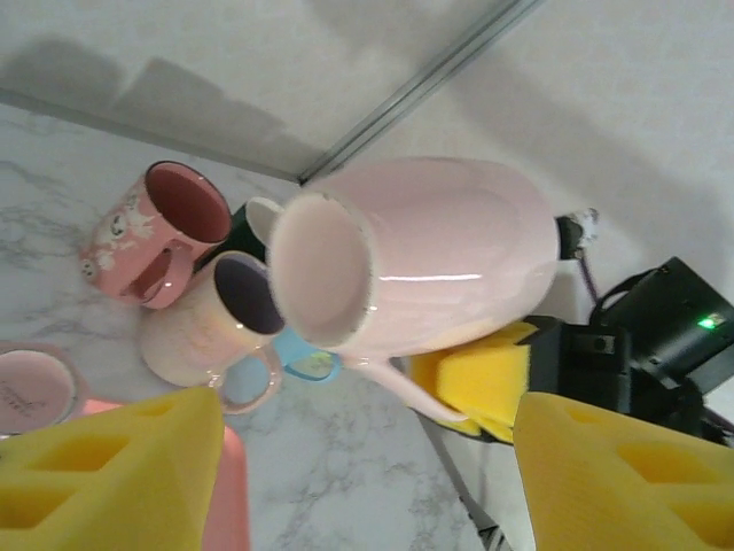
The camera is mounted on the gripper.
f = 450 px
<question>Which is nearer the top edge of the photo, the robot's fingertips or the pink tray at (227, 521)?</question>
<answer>the robot's fingertips</answer>
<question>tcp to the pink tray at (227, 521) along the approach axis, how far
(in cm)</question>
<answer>15.9 cm</answer>
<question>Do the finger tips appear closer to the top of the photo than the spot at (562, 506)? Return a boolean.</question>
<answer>true</answer>
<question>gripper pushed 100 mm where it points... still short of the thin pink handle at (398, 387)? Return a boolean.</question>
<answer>false</answer>
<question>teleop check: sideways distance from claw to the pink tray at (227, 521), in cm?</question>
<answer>12.3 cm to the left</answer>
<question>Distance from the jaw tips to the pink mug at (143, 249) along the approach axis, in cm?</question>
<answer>26.1 cm</answer>
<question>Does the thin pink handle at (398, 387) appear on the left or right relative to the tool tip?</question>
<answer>right</answer>
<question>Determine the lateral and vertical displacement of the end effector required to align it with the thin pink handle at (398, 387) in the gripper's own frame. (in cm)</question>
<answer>1.1 cm to the right, 5.5 cm down</answer>
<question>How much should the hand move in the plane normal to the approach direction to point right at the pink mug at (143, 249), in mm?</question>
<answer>190 mm to the left, 93 mm down</answer>
